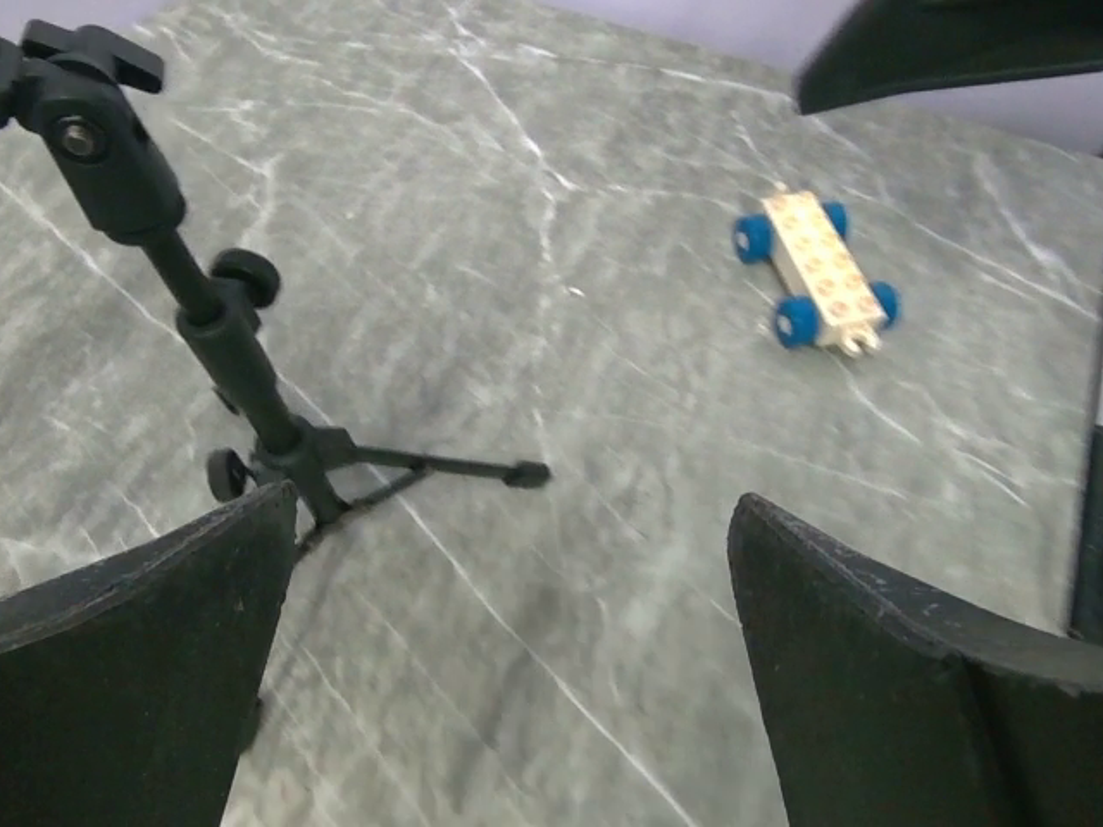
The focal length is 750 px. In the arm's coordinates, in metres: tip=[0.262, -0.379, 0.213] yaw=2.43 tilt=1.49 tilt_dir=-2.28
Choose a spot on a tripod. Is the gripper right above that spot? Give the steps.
Tripod: pixel (47, 81)
Where the gripper would land: (531, 724)
Error right in the image ≈ -0.095 m
Error up in the image ≈ 0.069 m
Image right, in the arm's axes = (cos(yaw), sin(yaw)) = (cos(2.43), sin(2.43)) = (-0.757, 0.653)
Image up, in the arm's axes = (-sin(yaw), cos(yaw)) = (-0.653, -0.757)
Move = error right · image right + error up · image up = -0.095 · (-0.757, 0.653) + 0.069 · (-0.653, -0.757) = (0.027, -0.114) m
New position = tip + move = (0.262, -0.379) + (0.027, -0.114) = (0.289, -0.493) m
Length of the move = √(0.027² + (-0.114)²) = 0.117 m
Lined up (within 0.02 m)? 0.117 ≥ 0.02, so no
